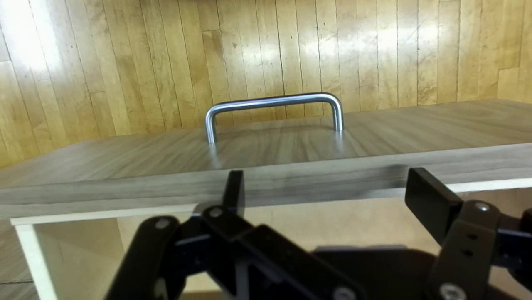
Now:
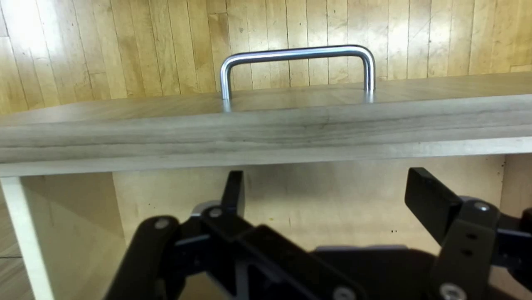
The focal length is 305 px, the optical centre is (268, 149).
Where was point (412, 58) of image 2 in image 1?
[402, 65]
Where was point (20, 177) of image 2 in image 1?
[33, 225]
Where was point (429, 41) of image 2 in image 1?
[418, 48]
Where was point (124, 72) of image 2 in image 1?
[123, 90]
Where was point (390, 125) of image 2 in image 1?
[345, 177]
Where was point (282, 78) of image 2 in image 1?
[276, 89]
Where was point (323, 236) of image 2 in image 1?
hidden
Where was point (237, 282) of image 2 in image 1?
on the gripper
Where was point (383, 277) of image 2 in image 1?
on the gripper
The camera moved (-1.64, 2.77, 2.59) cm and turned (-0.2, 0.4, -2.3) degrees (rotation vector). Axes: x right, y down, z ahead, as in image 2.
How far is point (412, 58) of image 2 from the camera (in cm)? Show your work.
Same point in image 1: (402, 65)
Lens distortion: small
Without the rotation = (402, 65) rotated by (0.2, -0.4, 2.3) degrees = (403, 70)
Shift in y = 70 - 58 = 12 px
Pixels from centre = 70 - 149 = -79 px
Depth = (focal length * move down - pixels from centre * move ahead) / shift = (305 * 2.77 - (-79) * 2.59) / 12 = (844.85 - (-204.61)) / 12 = 1049.46 / 12 = 87.5 cm
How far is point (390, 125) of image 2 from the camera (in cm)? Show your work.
Same point in image 1: (345, 177)
Lens distortion: small
Without the rotation = (345, 177) rotated by (0.2, -0.4, 2.3) degrees = (342, 179)
Shift in y = 179 - 125 = 54 px
Pixels from centre = 179 - 149 = 30 px
Depth = (focal length * move down - pixels from centre * move ahead) / shift = (305 * 2.77 - 30 * 2.59) / 54 = (844.85 - 77.7) / 54 = 767.15 / 54 = 14.2 cm
